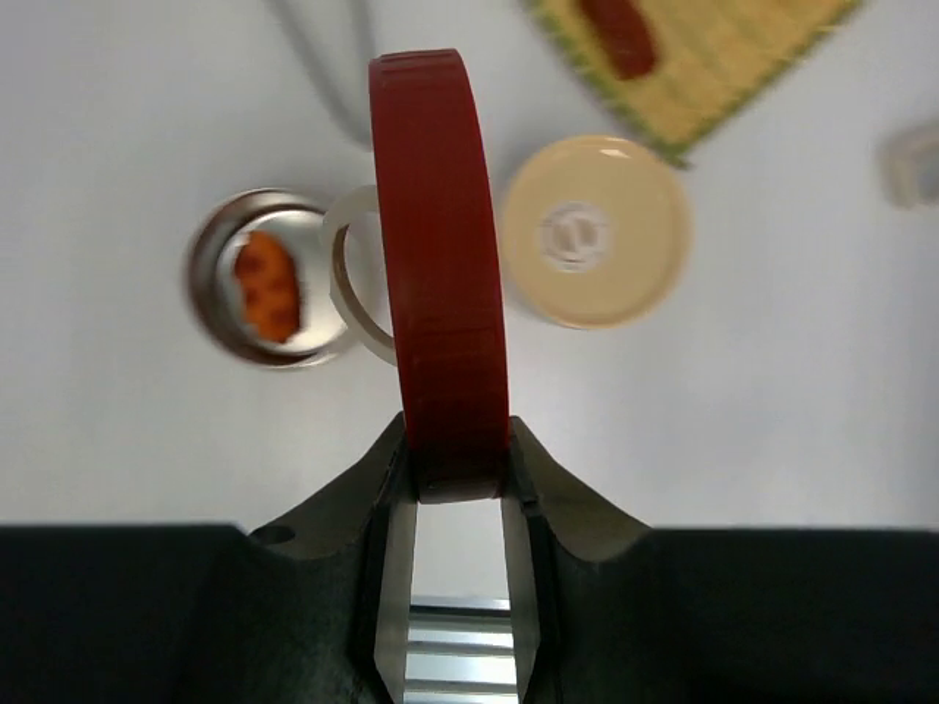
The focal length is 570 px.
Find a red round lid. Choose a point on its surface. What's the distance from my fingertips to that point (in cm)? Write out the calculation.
Where the fingertips would meet: at (464, 431), depth ≈ 14.9 cm
Red round lid: at (435, 204), depth ≈ 10.6 cm
Ahead = object depth - fingertip depth = 10.6 - 14.9 = -4.3 cm
Right of the fingertips ≈ -0.5 cm
Down from the fingertips ≈ -4.8 cm
Straight-line distance = sqrt(ahead^2 + right^2 + down^2) = sqrt((-4.3)^2 + (-0.5)^2 + (-4.8)^2) = 6.5 cm
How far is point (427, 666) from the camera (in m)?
0.423
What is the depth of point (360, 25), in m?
0.387
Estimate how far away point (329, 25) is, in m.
0.386
